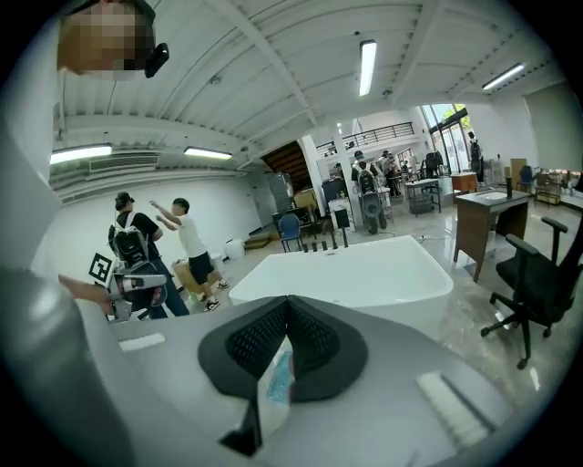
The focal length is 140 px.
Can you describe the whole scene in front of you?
I'm looking through a wide-angle lens into a bright, white-walled workshop or office with long ceiling lights and a shiny floor. There are several people around, some wearing backpacks, along with desks, chairs and a large white basin-like object in the middle. The dark jaws of a gripper are at the bottom of the view.
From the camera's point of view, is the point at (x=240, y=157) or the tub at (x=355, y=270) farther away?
point at (x=240, y=157)
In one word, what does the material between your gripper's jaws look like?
Cloth
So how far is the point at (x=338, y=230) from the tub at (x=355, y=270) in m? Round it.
2.1
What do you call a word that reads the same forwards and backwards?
A word that reads the same in both directions is called a palindrome.
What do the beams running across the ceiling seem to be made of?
White-painted metal
